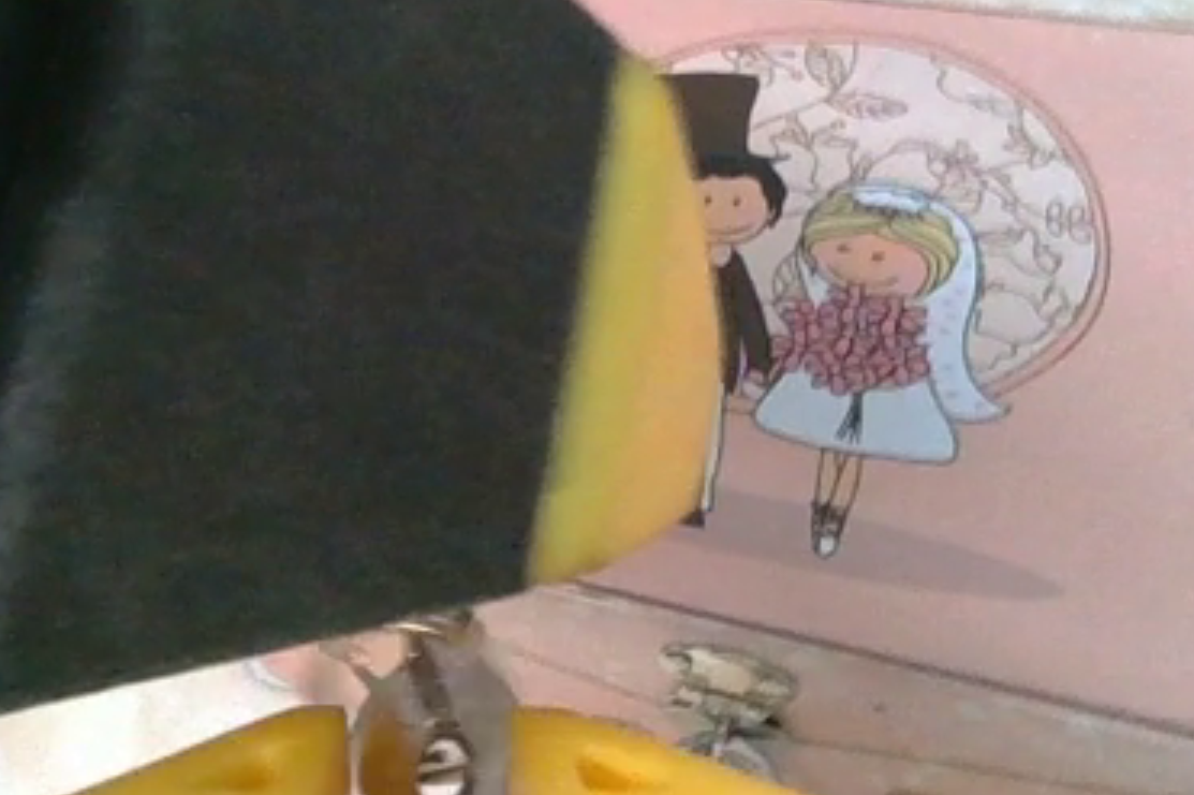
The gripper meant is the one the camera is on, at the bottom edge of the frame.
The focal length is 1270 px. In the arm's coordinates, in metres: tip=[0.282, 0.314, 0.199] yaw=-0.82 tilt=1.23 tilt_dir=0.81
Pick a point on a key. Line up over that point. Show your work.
Key: pixel (429, 745)
Where the gripper would land: (430, 772)
Offset right in the image ~ 0.000 m
Offset up in the image ~ 0.003 m
Image right, in the arm's axes = (cos(yaw), sin(yaw)) = (cos(-0.82), sin(-0.82)) = (0.682, -0.731)
Image up, in the arm's axes = (-sin(yaw), cos(yaw)) = (0.731, 0.682)
Move = offset right * image right + offset up * image up = 0.000 * (0.682, -0.731) + 0.003 * (0.731, 0.682) = (0.002, 0.002) m
New position = tip + move = (0.282, 0.314) + (0.002, 0.002) = (0.284, 0.316) m
Distance to move = sqrt(0.002**2 + 0.002**2) = 0.003 m
Already lined up (within 0.02 m)? 0.003 < 0.02, so yes
